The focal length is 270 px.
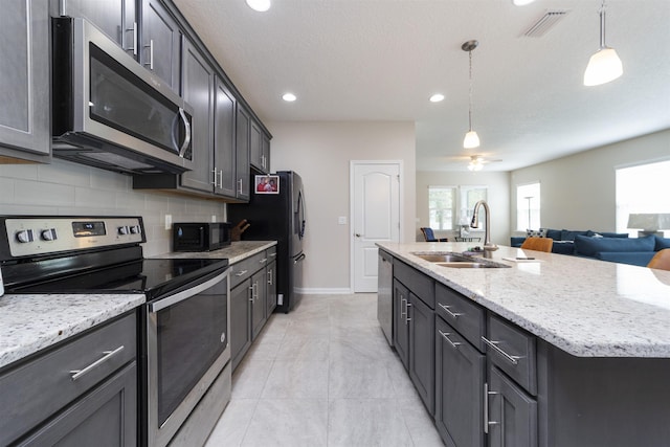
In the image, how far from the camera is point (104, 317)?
2.50 feet

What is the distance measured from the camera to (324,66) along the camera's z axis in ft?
8.80

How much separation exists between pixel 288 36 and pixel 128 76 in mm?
1512

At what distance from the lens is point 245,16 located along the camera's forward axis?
2.03 metres

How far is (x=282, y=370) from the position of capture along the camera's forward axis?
2.06 metres

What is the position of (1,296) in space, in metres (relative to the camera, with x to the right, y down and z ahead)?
(-1.05, 0.23, 0.85)

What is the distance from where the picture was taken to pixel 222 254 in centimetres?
200

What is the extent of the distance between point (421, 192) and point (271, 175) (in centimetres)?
662

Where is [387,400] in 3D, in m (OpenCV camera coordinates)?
(0.34, 1.12, 1.72)

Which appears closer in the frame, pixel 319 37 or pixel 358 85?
pixel 319 37

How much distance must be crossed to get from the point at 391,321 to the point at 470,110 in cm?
318

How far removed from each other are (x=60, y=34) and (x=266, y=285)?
2.26 meters

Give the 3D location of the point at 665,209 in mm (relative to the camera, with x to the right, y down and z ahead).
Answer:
(5859, -241, 4793)

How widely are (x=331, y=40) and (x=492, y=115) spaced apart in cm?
295

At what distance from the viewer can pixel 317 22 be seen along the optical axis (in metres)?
2.09

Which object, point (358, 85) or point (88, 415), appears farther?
point (358, 85)

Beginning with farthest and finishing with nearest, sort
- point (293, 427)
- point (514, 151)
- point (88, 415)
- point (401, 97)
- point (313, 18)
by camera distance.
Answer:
point (514, 151), point (401, 97), point (313, 18), point (293, 427), point (88, 415)

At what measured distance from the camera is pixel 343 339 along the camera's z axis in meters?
2.57

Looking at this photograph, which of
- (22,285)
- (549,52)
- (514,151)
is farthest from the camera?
(514,151)

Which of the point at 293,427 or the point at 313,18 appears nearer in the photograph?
the point at 293,427

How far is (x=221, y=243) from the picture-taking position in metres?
2.39

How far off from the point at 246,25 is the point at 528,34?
227cm

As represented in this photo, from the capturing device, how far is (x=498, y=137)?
203 inches
